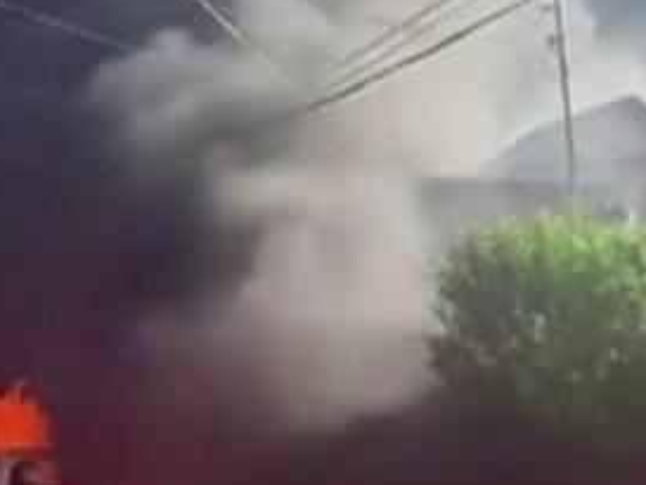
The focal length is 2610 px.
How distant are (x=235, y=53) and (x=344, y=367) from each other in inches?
217

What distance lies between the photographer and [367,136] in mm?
22010

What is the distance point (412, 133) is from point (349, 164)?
0.99 meters

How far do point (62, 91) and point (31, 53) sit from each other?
1.05 metres

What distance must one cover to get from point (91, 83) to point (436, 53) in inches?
134

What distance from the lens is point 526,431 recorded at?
51.5 feet

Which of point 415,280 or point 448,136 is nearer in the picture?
point 415,280

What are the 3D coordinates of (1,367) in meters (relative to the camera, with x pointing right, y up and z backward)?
(-3.37, -1.32, -27.27)

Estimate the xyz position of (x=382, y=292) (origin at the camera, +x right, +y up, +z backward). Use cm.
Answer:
(43, -36, -1894)

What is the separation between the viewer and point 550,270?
15.7 metres

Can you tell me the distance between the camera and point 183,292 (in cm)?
2086

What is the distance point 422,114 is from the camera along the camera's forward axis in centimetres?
2267

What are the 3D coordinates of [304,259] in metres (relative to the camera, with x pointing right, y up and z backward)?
(-0.14, -0.13, -19.89)

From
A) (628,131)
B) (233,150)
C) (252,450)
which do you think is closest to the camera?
(252,450)

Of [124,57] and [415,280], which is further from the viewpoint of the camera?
[124,57]

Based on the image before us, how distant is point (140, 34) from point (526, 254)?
9.24 meters

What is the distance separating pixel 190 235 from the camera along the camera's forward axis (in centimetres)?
2138

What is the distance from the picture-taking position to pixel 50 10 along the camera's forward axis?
82.9ft

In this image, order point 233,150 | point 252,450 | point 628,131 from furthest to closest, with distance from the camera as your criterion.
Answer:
point 628,131 → point 233,150 → point 252,450

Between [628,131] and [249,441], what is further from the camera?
[628,131]

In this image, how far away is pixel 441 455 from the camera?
16572 mm

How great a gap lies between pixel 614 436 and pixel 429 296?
3.10 meters

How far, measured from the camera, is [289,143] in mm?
21969
